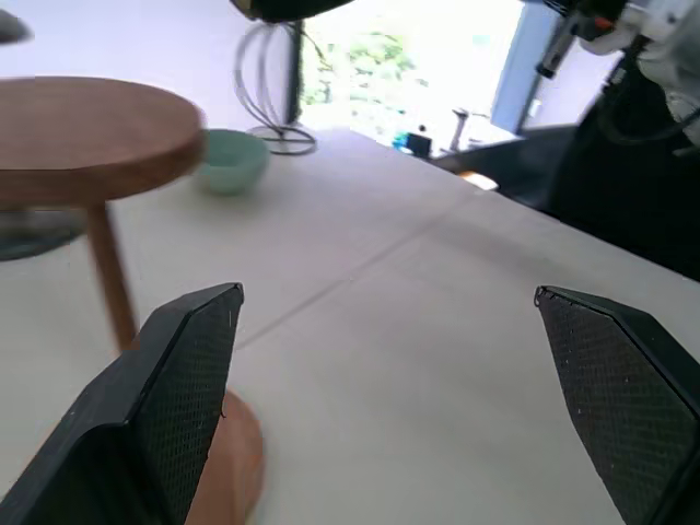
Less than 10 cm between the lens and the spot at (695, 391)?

Yes.

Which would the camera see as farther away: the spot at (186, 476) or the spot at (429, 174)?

spot at (429, 174)

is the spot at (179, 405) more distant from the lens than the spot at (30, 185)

No.

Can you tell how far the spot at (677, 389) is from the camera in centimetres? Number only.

6.0

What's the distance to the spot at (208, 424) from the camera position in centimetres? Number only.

7.9

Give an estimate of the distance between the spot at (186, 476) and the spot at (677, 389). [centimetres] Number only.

7.6

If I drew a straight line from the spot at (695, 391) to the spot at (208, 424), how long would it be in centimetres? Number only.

7.8

